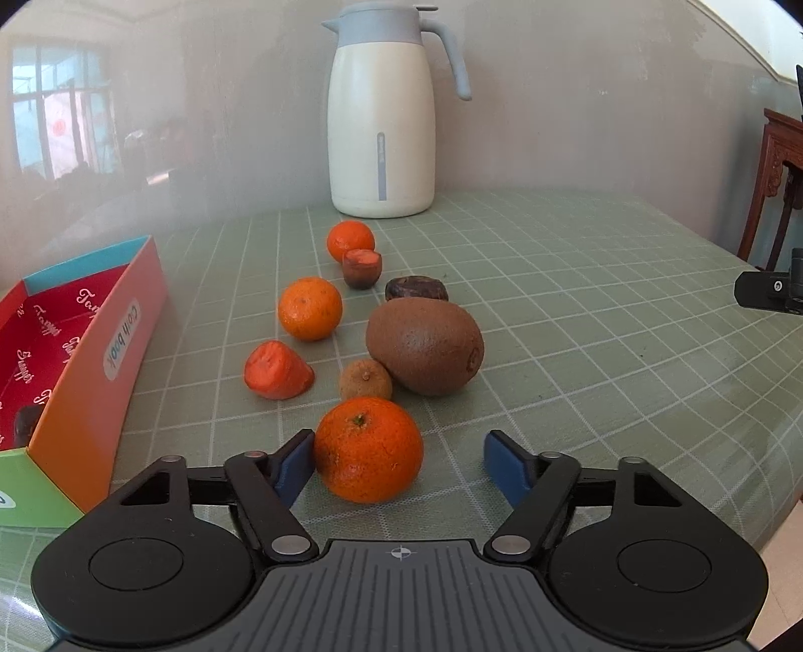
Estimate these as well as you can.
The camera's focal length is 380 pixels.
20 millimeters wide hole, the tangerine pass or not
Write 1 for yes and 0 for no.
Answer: 0
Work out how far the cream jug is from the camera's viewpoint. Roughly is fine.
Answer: Approximately 340 millimeters.
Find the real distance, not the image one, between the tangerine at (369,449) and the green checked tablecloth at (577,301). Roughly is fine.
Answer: ~215 millimeters
